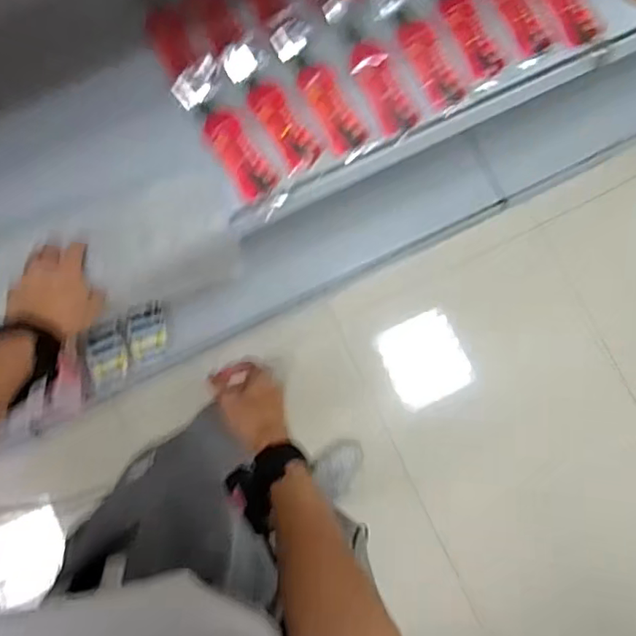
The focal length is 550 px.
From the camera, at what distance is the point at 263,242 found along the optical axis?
1.316m

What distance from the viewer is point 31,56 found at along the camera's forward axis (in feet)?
2.396

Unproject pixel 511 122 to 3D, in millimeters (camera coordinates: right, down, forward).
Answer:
(463, -467, 1256)

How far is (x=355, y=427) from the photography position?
1.425 metres

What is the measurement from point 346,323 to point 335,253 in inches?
7.17

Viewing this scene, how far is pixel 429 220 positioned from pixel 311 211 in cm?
30.2

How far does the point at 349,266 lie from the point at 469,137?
0.426m

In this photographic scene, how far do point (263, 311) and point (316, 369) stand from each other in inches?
7.98

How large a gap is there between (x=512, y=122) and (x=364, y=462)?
0.909 meters

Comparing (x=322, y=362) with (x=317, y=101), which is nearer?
(x=317, y=101)

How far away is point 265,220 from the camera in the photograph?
0.697 metres

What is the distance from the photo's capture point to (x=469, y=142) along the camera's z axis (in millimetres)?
1284

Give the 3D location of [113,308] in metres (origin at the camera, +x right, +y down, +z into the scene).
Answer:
(-0.456, -0.028, 1.284)

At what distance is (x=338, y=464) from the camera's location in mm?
1375

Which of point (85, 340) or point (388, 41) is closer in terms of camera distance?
point (388, 41)

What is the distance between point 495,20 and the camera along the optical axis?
2.196 feet

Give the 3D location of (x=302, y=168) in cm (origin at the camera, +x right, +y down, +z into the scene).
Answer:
(-1.9, -18.9, 68.4)

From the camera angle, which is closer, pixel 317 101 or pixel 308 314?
pixel 317 101

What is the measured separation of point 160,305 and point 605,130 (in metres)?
1.150

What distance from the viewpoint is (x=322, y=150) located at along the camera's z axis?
0.683m

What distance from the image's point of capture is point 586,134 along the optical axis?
51.11 inches
